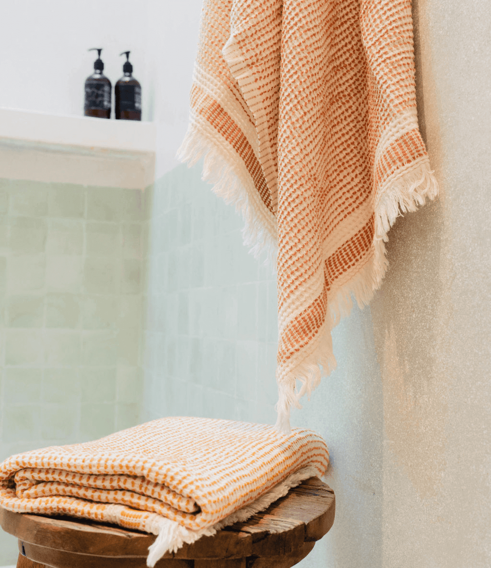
The soap dispenser bottle near <97, 91> is roughly 0.07 m across.
Judging from the image, the black pump dispenser near <127, 94> is about 0.20 m long.
The distance between the lens and the soap dispenser bottle near <97, 91> is 2.49 m.
The real-world width of the black pump dispenser near <127, 94> is close to 0.07 m.
Seen from the camera, the black pump dispenser near <127, 94> lies at a depth of 2.52 m.
